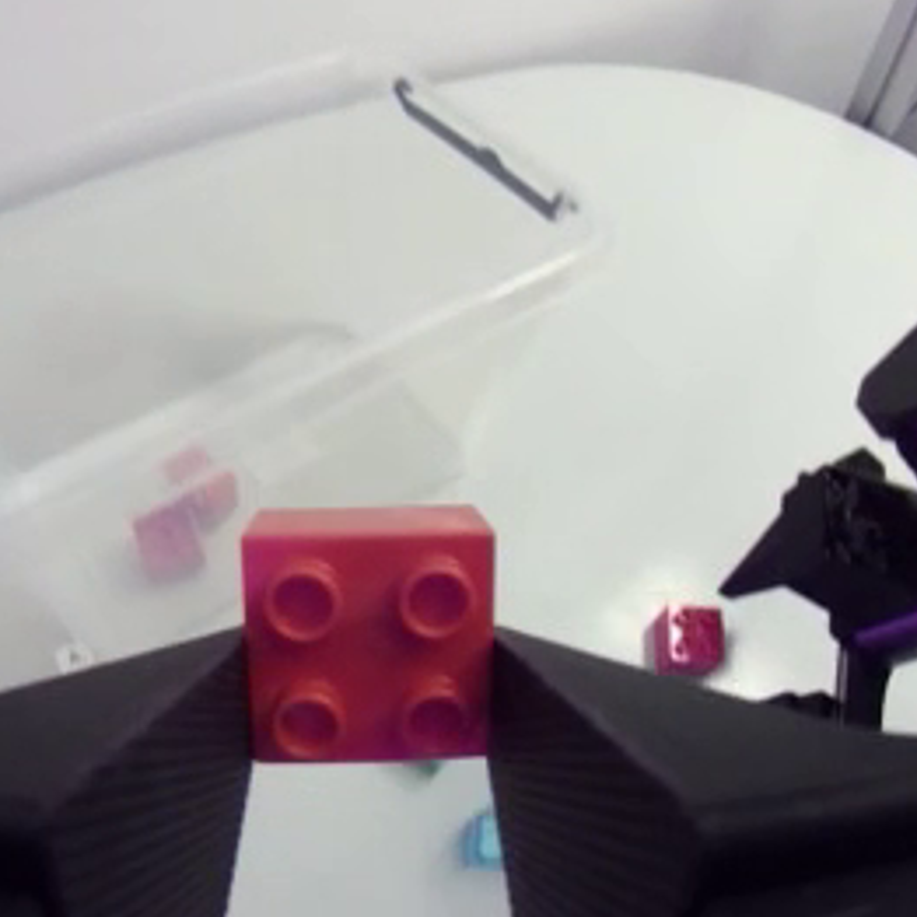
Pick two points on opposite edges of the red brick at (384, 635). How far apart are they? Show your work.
Real size ~ 3.1 cm
Endpoints: (246, 635), (491, 635)
Apparent size = 491 - 246 = 245 px
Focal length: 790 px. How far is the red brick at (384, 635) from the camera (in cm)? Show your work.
Depth = focal length * real size / apparent size = 790 * 3.1 / 245 = 10.0 cm
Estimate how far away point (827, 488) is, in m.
0.320
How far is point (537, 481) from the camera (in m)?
0.439
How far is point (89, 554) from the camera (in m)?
0.256
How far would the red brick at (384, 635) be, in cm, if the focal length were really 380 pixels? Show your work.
Depth = focal length * real size / apparent size = 380 * 3.1 / 245 = 4.8 cm
